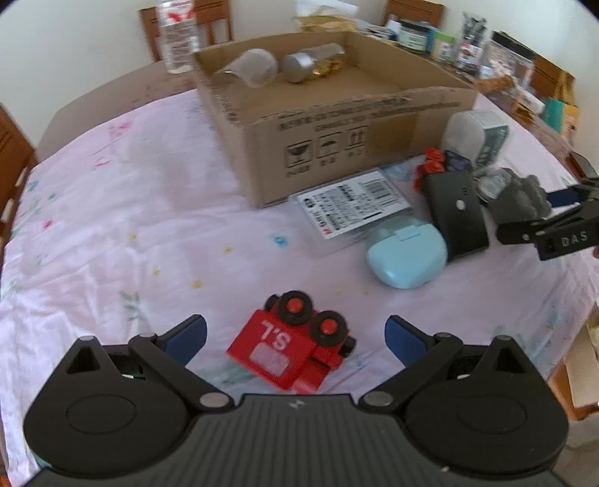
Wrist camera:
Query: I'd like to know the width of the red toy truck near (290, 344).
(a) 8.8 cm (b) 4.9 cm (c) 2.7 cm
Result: (b) 4.9 cm
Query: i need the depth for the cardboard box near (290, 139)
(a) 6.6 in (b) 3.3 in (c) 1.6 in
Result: (a) 6.6 in
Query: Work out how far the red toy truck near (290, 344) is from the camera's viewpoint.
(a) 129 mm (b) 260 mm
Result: (a) 129 mm
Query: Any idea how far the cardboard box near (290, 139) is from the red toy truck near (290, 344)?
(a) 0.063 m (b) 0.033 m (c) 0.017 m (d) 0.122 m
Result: (d) 0.122 m
